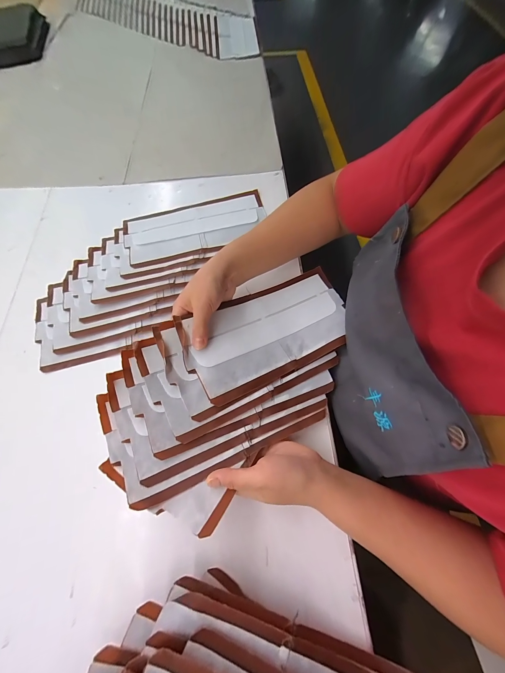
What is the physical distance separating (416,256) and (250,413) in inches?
8.88

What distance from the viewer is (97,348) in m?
0.376

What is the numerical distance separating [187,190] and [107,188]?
0.156 metres

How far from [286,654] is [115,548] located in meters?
0.188

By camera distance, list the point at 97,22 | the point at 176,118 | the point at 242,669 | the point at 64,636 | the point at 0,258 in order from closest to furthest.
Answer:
the point at 242,669 < the point at 64,636 < the point at 0,258 < the point at 176,118 < the point at 97,22

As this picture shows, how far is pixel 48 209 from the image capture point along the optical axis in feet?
1.637

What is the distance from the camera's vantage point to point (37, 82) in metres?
0.676

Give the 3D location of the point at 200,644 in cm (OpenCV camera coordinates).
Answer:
(-4.2, 24.9, 21.4)

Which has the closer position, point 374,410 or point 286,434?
point 374,410

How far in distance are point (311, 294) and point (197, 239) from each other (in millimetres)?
215

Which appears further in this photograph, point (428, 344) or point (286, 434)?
point (286, 434)

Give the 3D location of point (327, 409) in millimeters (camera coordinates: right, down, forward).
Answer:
(93, 91, 332)

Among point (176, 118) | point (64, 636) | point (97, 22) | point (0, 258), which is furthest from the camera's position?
point (97, 22)

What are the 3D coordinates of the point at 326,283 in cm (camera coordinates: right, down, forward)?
(11.4, -8.2, 41.0)

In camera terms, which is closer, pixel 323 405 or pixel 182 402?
pixel 182 402

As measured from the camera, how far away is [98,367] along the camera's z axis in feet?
1.207

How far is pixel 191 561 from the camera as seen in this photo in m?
0.271

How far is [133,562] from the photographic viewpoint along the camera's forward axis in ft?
0.892

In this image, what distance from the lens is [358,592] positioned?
0.262m

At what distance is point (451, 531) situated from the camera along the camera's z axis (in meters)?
0.227

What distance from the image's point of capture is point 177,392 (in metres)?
0.298

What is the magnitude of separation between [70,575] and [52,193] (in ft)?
1.990

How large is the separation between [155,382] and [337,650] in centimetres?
29.9
